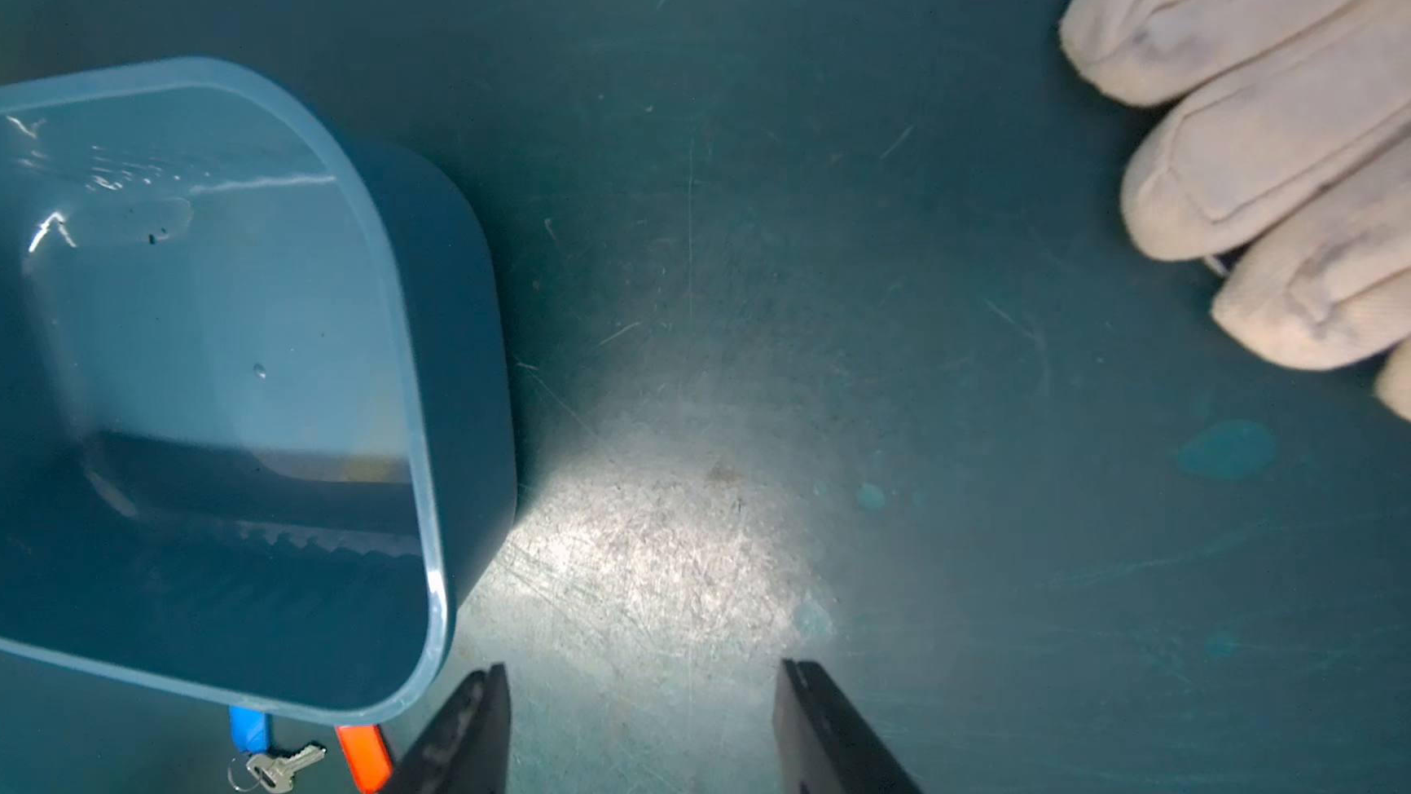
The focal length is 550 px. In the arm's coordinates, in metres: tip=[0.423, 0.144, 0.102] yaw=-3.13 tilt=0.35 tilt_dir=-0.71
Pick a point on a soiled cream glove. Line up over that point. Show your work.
Soiled cream glove: at (1263, 23)
Spot straight below the gripper: (719, 502)
Offset right in the image ≈ 0.107 m
Offset up in the image ≈ 0.117 m
Image right, in the arm's axes = (cos(yaw), sin(yaw)) = (cos(-3.13), sin(-3.13)) = (-1.000, -0.012)
Image up, in the arm's axes = (-sin(yaw), cos(yaw)) = (0.012, -1.000)
Move = offset right · image right + offset up · image up = 0.107 · (-1.000, -0.012) + 0.117 · (0.012, -1.000) = (-0.106, -0.118) m
New position = tip + move = (0.423, 0.144) + (-0.106, -0.118) = (0.317, 0.026) m
Length of the move = √((-0.106)² + (-0.118)²) = 0.159 m
Lined up before moving (within 0.02 m)? 0.159 ≥ 0.02, so no
